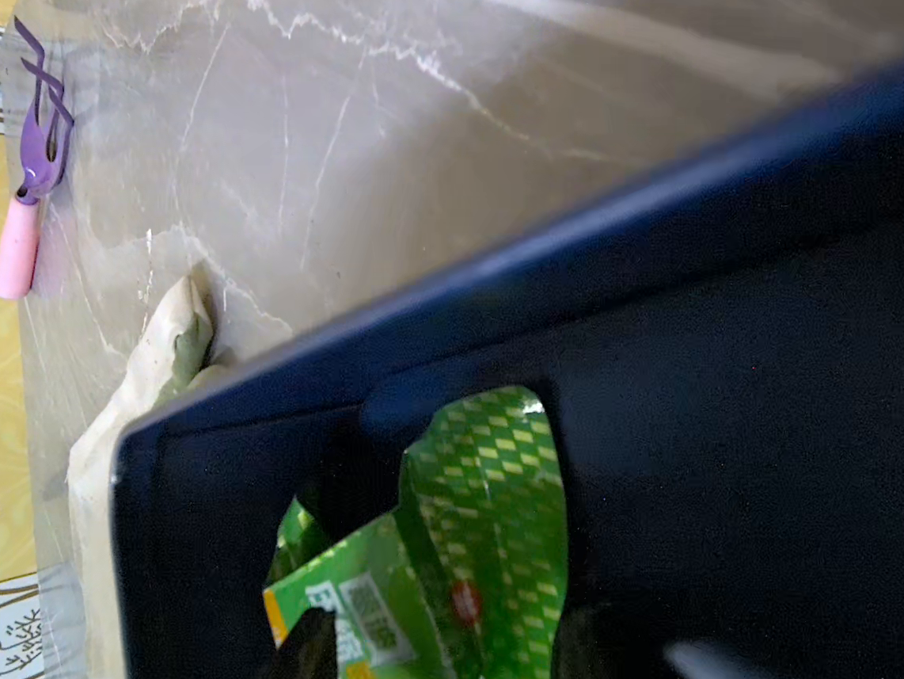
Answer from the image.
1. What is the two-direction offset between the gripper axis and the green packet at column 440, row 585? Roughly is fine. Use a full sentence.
The planar move that aligns the end effector with the green packet at column 440, row 585 is 1mm to the right and 7mm up.
